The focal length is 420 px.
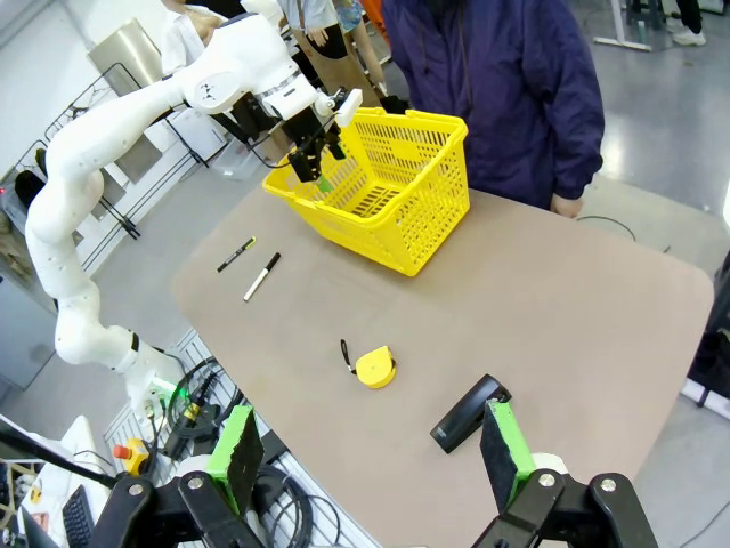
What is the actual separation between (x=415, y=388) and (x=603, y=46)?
3053 mm

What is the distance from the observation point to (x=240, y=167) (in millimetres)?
3351

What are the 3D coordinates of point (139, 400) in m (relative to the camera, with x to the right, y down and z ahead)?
(-0.589, 0.304, 0.987)

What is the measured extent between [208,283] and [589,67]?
44.03 inches

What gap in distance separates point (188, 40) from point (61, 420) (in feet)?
9.505

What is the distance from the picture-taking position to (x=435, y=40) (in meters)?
0.631

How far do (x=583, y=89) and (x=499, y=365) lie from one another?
0.473 m

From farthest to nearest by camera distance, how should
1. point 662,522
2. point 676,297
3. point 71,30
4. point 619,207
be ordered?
point 71,30 > point 619,207 > point 662,522 > point 676,297

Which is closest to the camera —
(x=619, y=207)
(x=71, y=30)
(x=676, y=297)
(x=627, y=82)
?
(x=676, y=297)

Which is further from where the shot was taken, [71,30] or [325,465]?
[71,30]

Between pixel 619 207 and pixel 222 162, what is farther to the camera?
pixel 222 162

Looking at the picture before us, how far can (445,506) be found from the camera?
51.1cm

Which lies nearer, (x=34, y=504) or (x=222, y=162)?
(x=34, y=504)

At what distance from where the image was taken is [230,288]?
113.7 cm

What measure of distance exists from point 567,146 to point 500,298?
0.301m

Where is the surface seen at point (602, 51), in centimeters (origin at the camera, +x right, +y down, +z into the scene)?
(173.9, -167.5, 226.8)

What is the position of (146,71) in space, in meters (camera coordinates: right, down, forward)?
(-2.018, -2.049, 3.230)

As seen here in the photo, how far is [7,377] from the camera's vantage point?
9.775 ft

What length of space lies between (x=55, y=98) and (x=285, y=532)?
4040 millimetres

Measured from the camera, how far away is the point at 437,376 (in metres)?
0.638

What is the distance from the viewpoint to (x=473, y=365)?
611 millimetres

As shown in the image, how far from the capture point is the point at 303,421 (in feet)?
2.397

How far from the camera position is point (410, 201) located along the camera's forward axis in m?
0.634
